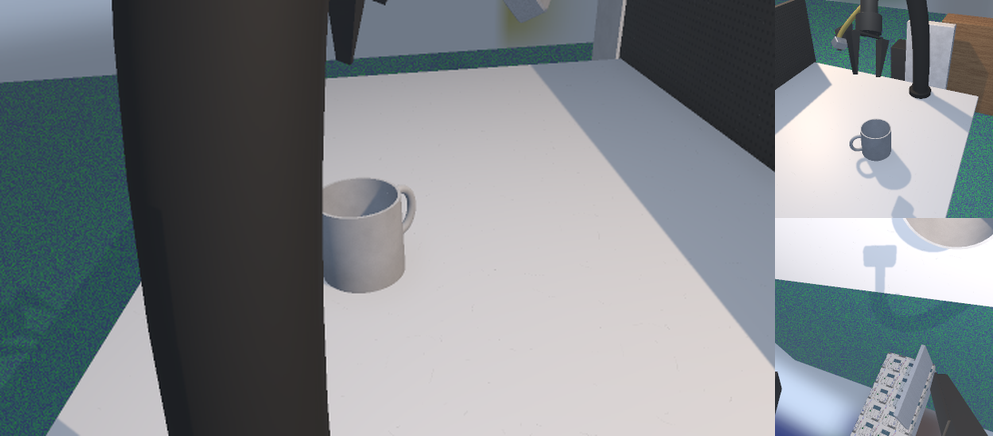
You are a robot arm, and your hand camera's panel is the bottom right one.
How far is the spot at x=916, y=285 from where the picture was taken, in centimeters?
48.9 cm
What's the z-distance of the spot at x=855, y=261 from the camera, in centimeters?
49.9 cm
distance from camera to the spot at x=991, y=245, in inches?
14.0 in
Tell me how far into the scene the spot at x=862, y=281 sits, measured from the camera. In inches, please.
21.5 in
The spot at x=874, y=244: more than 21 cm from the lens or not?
yes
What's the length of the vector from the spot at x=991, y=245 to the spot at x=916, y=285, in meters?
0.159 m
